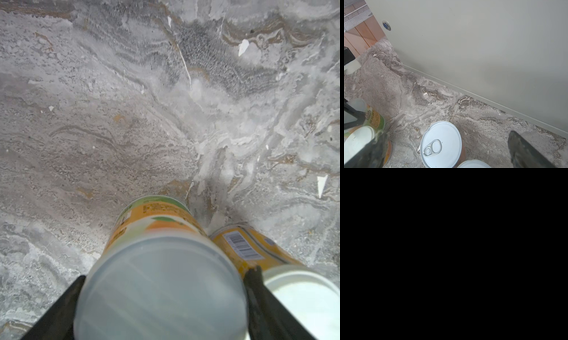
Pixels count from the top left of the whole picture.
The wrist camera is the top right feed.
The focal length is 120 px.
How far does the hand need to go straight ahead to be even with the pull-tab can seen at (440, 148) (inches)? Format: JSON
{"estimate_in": 2.7}

